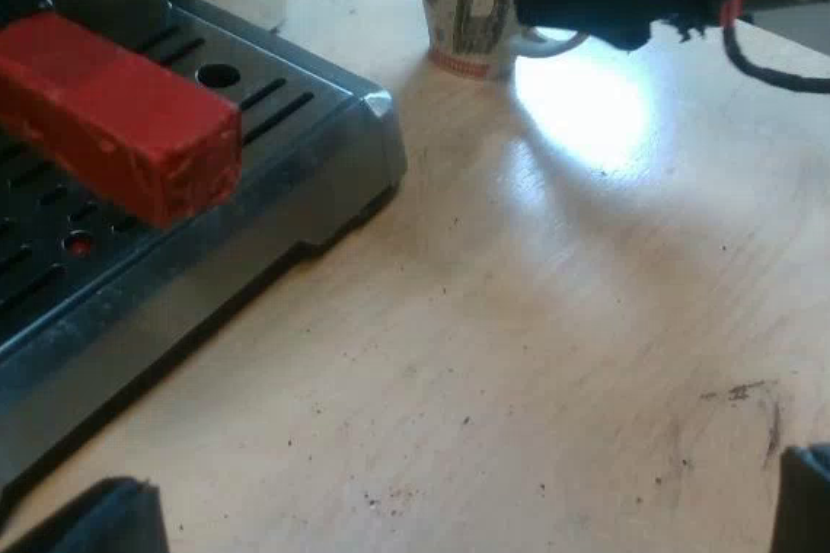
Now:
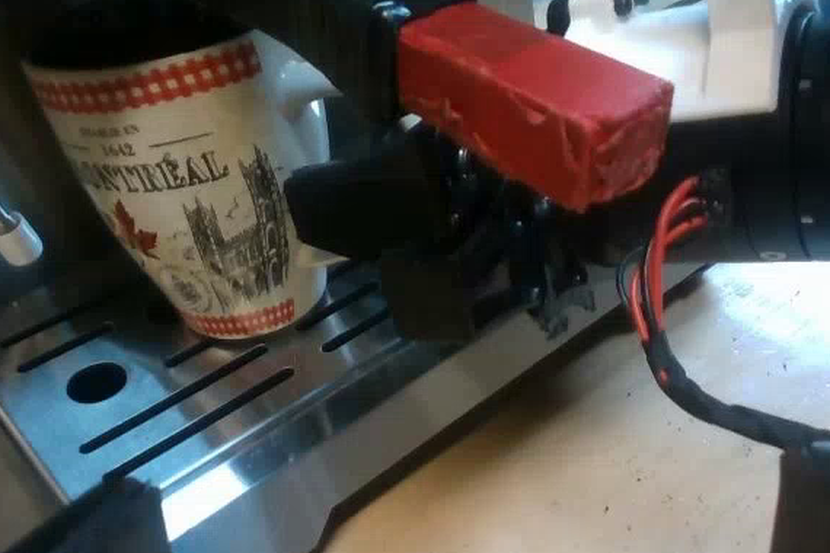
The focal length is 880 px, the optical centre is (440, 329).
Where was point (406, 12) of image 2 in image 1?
out of view
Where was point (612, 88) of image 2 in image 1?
[180, 115]
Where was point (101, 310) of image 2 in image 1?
out of view
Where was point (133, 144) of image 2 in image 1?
out of view
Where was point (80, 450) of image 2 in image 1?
out of view
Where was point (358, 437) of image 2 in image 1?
[25, 413]
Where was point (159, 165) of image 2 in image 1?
out of view
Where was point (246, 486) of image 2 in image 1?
out of view
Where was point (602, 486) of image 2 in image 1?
[285, 422]
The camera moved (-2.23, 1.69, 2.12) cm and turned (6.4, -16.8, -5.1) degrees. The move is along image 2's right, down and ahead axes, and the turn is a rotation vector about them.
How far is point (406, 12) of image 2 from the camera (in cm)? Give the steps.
In image 1: out of view, so can't triangulate
Depth by eye ≈ 15.4 cm
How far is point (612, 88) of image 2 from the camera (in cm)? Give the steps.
In image 1: (180, 115)
Lens distortion: small
Corrected for the turn = (180, 115) rotated by (-6.4, 16.8, 5.1) degrees = (462, 214)
Disparity in x = 462 - 612 = -150 px
Pixels from centre = 462 - 440 = 22 px
Depth = (focal length × move right - pixels from centre × move ahead) / disparity = (880 × (-2.23) - 22 × 2.12) / (-150) = (-1962.4 - 46.64) / (-150) = -2009.04 / (-150) = 13.4 cm
